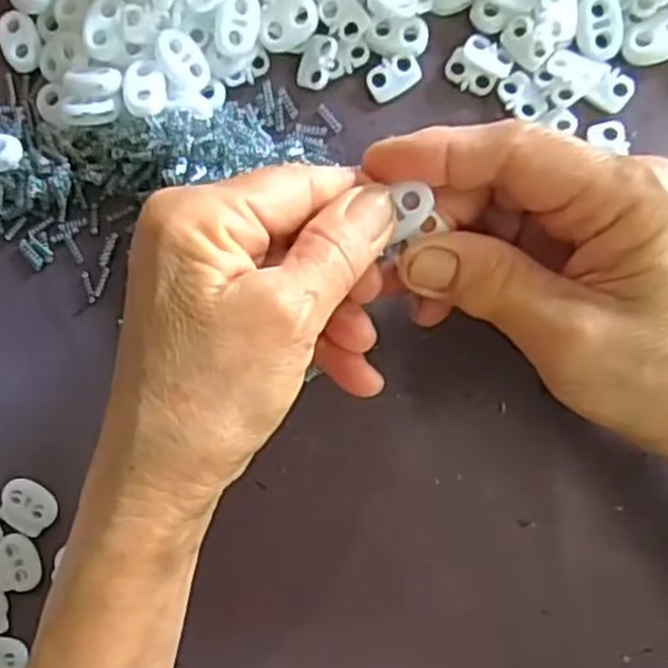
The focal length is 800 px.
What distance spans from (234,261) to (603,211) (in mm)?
98

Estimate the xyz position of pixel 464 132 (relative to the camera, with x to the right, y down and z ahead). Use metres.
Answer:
(0.035, -0.054, 0.234)

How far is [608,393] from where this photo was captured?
231 mm

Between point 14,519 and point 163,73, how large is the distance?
173 mm

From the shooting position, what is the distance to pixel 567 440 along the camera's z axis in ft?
0.94

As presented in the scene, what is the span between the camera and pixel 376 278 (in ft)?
0.82

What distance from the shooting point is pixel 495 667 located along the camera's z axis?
28.1 cm

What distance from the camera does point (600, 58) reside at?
30.4 centimetres

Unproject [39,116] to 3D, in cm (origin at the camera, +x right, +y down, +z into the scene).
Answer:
(-11.2, -8.1, 30.8)

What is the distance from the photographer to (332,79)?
30.7cm

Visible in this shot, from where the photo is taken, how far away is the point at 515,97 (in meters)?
0.30

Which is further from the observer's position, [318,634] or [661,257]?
[318,634]

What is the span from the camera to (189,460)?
200 mm

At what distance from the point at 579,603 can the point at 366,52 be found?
0.21 meters

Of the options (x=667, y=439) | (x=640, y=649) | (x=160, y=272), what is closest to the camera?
(x=160, y=272)

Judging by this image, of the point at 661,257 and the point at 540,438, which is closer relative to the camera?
the point at 661,257

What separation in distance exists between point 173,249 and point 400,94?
13.4 centimetres

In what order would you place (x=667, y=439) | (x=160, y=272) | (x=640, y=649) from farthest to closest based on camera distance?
1. (x=640, y=649)
2. (x=667, y=439)
3. (x=160, y=272)

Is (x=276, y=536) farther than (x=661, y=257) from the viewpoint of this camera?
Yes

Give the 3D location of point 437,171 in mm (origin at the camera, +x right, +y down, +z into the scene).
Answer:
(28, -44, 237)

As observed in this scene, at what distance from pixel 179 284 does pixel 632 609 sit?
7.79 inches

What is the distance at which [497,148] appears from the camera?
23.2 centimetres

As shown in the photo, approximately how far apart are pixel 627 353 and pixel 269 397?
9.8 cm
